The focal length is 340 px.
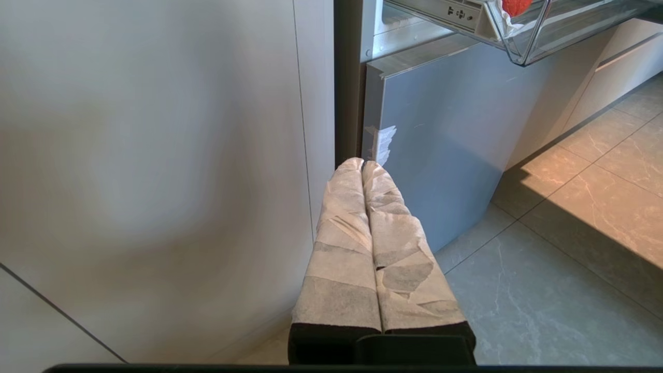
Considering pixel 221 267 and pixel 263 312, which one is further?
pixel 263 312

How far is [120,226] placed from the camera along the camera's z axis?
50.7 cm

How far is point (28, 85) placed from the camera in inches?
13.79

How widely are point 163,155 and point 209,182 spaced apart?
0.091m

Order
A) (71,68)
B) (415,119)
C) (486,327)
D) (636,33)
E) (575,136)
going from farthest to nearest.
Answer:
(575,136)
(636,33)
(486,327)
(415,119)
(71,68)

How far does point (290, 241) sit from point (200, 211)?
0.861ft

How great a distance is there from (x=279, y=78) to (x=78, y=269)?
0.408 metres

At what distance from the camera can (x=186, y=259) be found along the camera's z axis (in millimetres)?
628

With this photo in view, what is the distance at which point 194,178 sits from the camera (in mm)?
534

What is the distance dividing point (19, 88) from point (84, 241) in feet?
0.741

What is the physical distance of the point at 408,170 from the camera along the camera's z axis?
75.0cm

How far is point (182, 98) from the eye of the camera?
0.448 meters

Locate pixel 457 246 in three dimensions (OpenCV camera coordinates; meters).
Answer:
(0.485, 0.217, 1.264)

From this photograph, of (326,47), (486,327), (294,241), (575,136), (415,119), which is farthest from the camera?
(575,136)

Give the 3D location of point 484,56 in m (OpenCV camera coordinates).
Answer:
(0.310, -0.256, 0.671)

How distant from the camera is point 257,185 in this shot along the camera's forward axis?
0.624 meters

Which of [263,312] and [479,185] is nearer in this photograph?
[263,312]

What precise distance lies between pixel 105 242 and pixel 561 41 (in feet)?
2.352

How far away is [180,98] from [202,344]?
0.635 meters

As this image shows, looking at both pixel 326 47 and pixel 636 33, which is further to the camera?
pixel 636 33

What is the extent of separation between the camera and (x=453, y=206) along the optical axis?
3.443 ft

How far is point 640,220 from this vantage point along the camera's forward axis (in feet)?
4.444

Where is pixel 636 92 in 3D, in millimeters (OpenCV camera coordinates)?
(1851, -562, 2034)
